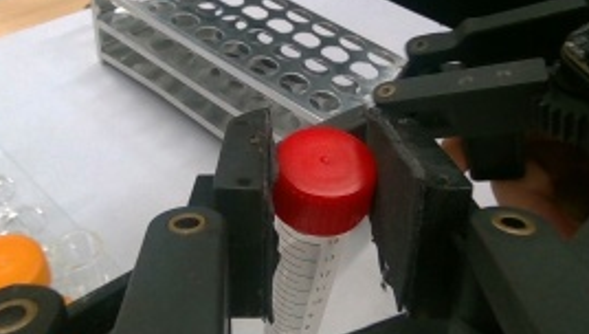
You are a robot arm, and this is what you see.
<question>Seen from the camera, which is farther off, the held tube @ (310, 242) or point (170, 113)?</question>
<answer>point (170, 113)</answer>
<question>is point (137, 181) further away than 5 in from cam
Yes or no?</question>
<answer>Yes.</answer>
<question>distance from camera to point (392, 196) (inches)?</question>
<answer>3.6</answer>
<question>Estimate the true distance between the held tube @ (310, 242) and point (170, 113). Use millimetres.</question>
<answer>278</answer>
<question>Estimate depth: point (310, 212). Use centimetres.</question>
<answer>9.8</answer>
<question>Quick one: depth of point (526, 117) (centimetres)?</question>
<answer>14.3</answer>
